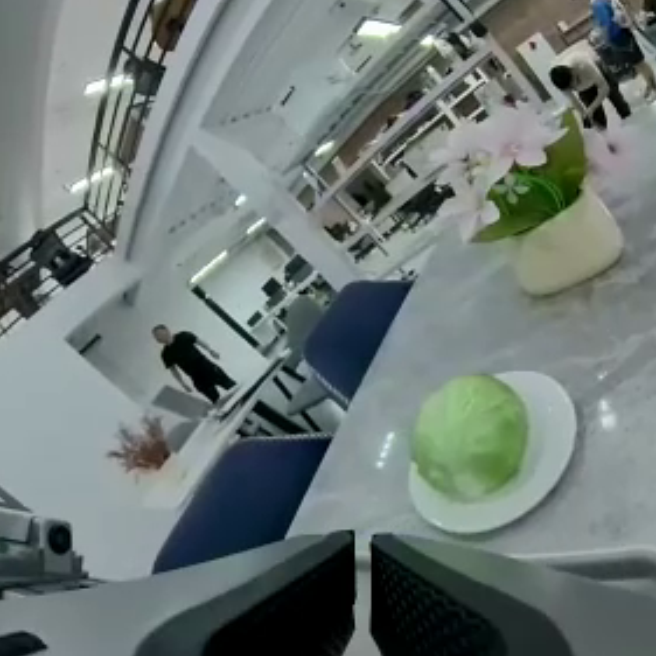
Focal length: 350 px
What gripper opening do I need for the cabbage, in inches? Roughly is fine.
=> roughly 3 inches
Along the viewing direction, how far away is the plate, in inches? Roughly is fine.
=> The camera is 10 inches from the plate.
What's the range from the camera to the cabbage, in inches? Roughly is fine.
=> It's about 9 inches away.
